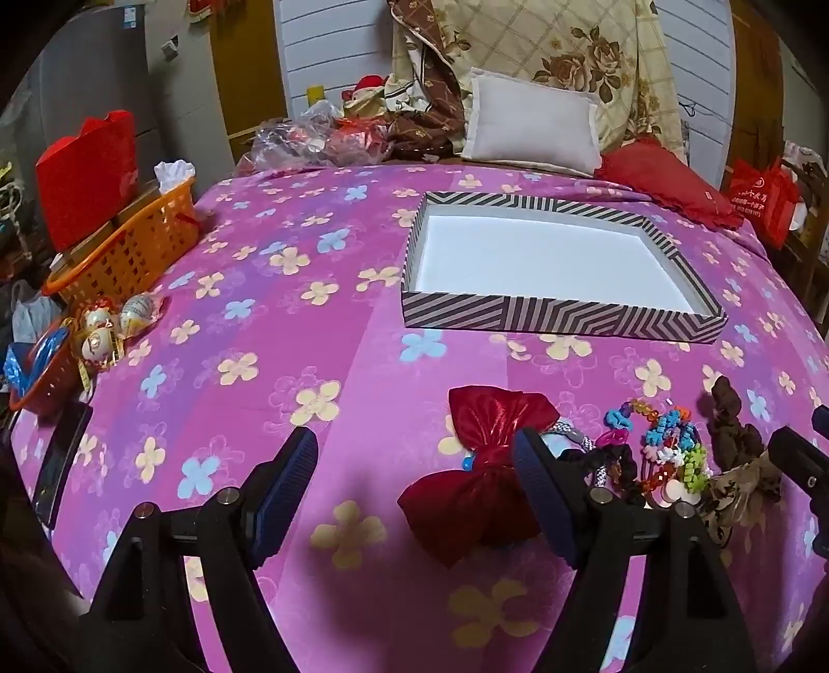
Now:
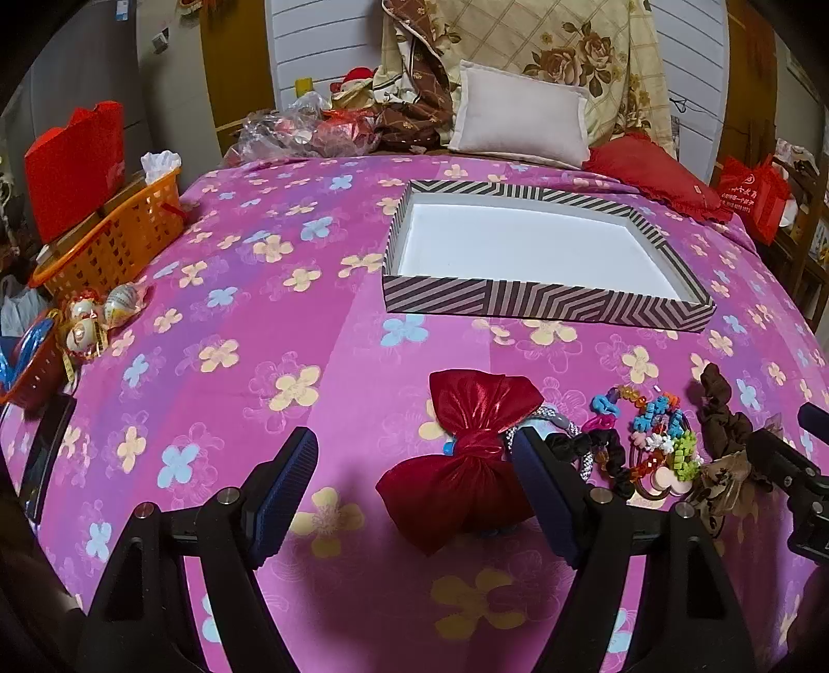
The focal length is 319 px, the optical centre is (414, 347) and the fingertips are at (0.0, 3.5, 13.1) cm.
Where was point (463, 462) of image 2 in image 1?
[482, 478]
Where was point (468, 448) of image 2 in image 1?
[486, 464]
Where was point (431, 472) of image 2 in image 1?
[451, 487]
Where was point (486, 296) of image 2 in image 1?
[503, 312]
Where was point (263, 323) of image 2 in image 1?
[282, 337]
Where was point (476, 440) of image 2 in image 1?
[495, 456]
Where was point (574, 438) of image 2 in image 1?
[588, 453]
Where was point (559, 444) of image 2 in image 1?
[574, 460]
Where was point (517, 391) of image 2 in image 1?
[535, 407]
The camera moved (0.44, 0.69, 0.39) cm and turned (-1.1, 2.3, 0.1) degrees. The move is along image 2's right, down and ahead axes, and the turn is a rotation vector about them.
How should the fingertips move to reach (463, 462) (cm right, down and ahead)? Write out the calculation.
In image 1: (482, 478)
Lens distortion: small
Corrected for the turn = (482, 478) rotated by (1.1, -2.3, -0.1) degrees = (468, 470)
Shift in y = 470 - 462 = 8 px, too small to triangulate
Estimated depth ~ 14.9 cm
Right of the camera ~ 2.4 cm
Down from the camera ~ 5.7 cm
Offset = (right, down, depth) - fingertips = (2.4, 5.7, 14.9) - (0.0, 3.5, 13.1) = (2.4, 2.2, 1.8) cm
Between the fingers? no
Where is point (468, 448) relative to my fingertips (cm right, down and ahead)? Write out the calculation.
In image 1: (486, 464)
Lens distortion: small
Corrected for the turn = (486, 464) rotated by (1.1, -2.3, -0.1) degrees = (472, 456)
Shift in y = 456 - 448 = 8 px, too small to triangulate
Estimated depth ~ 15.5 cm
Right of the camera ~ 2.7 cm
Down from the camera ~ 5.1 cm
Offset = (right, down, depth) - fingertips = (2.7, 5.1, 15.5) - (0.0, 3.5, 13.1) = (2.7, 1.6, 2.4) cm
Between the fingers? no
